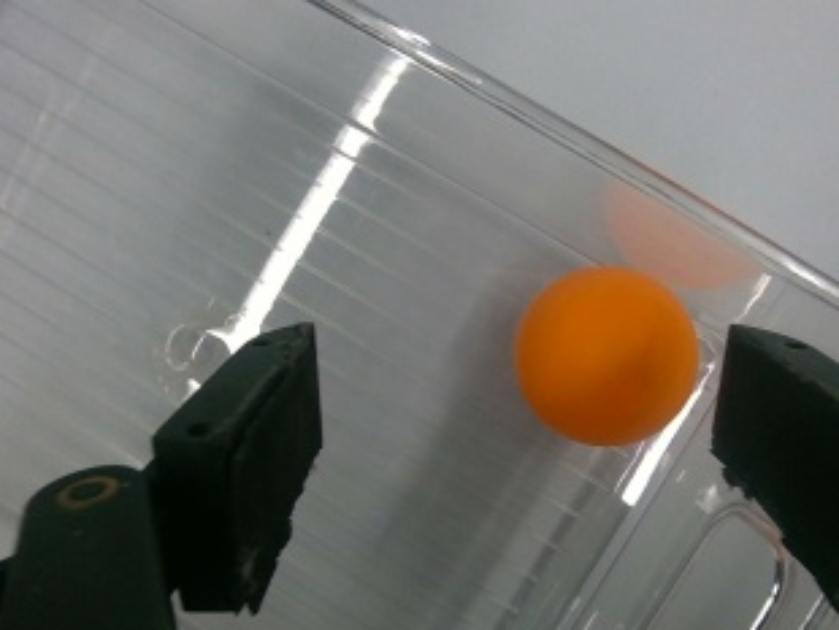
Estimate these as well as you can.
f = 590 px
2 cm wide hole, the orange ball located at 604,355 pass or not
Reply YES or NO.
NO
